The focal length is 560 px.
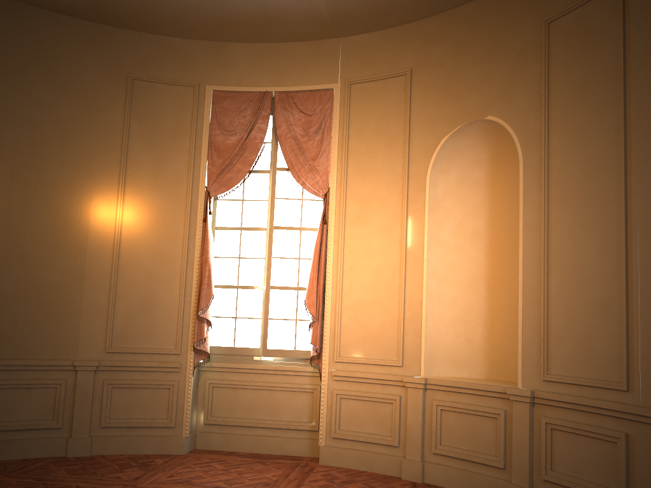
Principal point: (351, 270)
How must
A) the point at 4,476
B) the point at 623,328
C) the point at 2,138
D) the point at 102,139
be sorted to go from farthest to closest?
the point at 102,139 → the point at 2,138 → the point at 4,476 → the point at 623,328

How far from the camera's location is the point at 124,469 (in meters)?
4.89

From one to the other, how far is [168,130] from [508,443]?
442cm

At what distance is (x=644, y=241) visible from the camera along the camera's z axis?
3.54 meters

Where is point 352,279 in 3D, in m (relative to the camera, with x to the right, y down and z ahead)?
(0.01, 0.09, 5.45)

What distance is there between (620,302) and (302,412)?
3265 mm

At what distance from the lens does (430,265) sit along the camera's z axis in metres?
5.11

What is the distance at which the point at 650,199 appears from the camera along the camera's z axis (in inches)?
139

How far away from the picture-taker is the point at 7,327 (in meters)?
5.13

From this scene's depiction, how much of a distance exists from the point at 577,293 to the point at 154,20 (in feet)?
15.5

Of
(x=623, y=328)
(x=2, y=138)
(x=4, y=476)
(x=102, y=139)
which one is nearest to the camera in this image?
(x=623, y=328)

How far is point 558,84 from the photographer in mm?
4307

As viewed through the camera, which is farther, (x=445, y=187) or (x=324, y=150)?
(x=324, y=150)

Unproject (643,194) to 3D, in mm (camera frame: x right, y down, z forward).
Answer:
(1851, -482, 3580)

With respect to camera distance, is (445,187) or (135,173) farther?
(135,173)

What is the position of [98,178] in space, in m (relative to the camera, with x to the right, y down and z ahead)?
(-2.51, -0.90, 5.58)

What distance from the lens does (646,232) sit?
3.54 metres

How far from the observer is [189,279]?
570 centimetres

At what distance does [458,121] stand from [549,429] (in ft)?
8.87

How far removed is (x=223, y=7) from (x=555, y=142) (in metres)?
3.32

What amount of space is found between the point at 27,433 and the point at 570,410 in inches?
185

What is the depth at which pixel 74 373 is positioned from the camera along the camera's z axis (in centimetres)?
537

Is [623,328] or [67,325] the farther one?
[67,325]
